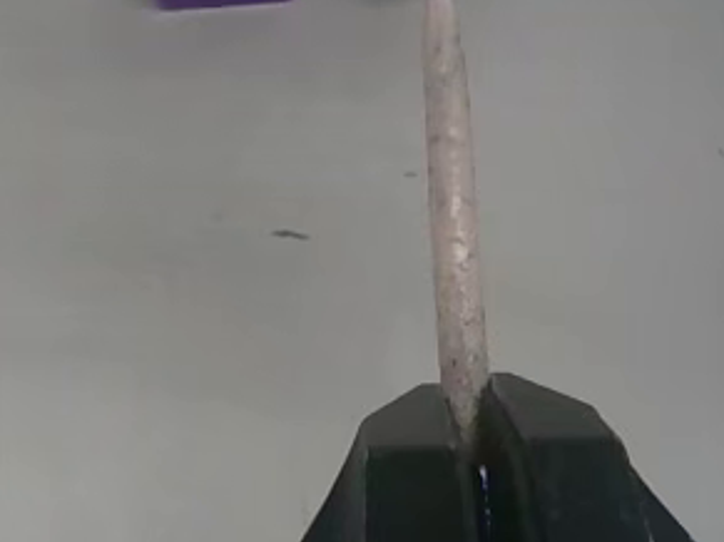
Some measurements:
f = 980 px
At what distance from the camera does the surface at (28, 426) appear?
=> From the viewpoint of this photo, the surface at (28, 426) is 15.2cm away.
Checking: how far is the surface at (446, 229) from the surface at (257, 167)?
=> distance from the surface at (446, 229) to the surface at (257, 167) is roughly 9.1cm
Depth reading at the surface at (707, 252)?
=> The scene depth at the surface at (707, 252) is 19.0cm.
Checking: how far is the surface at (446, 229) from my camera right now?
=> Measured from the camera, the surface at (446, 229) is 10.1cm away.
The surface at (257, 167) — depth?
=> The picture puts the surface at (257, 167) at a depth of 18.6cm.
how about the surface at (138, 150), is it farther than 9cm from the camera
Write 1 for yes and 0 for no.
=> 1
